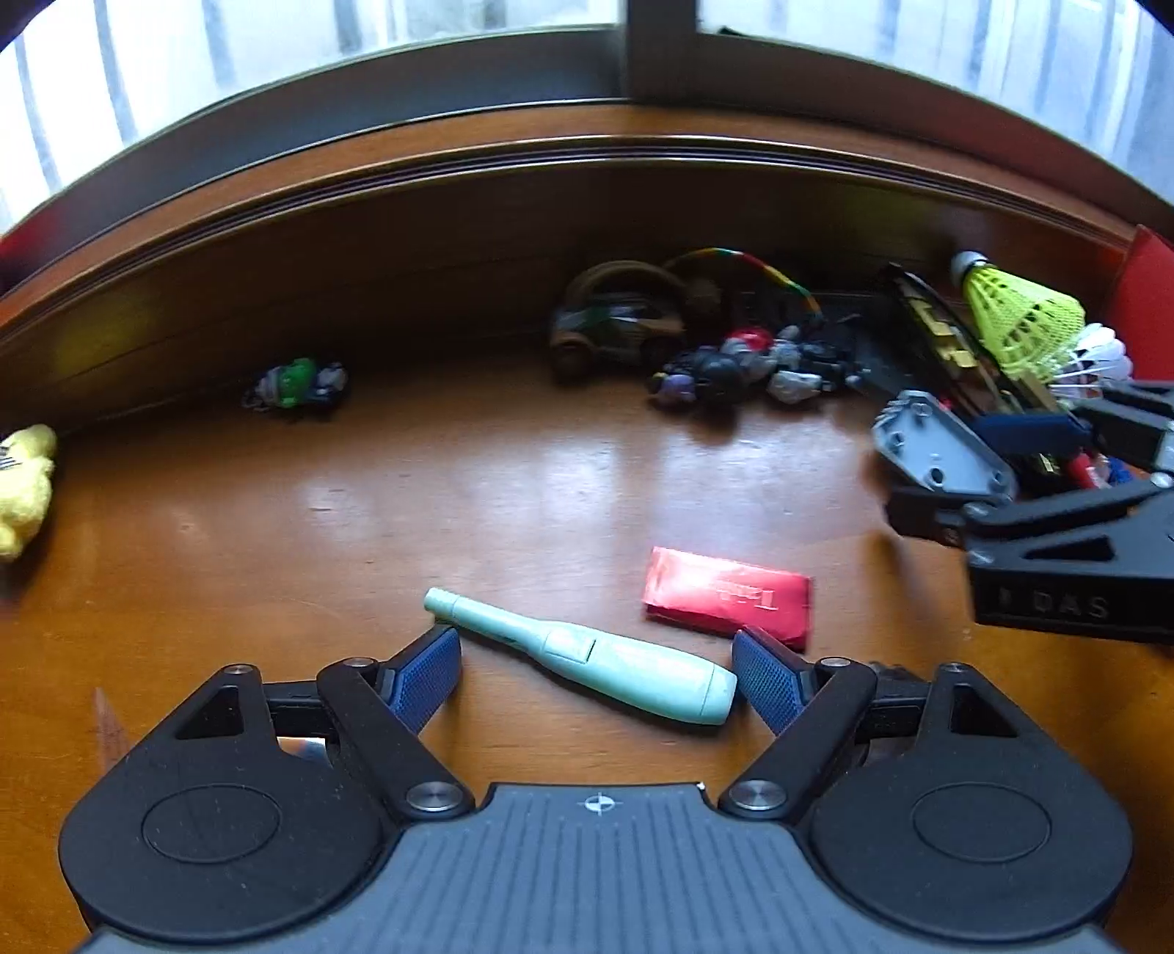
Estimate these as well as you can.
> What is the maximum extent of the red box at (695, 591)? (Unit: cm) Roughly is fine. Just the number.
5
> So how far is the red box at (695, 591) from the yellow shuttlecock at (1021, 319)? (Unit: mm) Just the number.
195
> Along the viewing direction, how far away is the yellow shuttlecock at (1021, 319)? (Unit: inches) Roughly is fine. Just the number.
7
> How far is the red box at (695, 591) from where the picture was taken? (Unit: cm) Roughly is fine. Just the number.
17
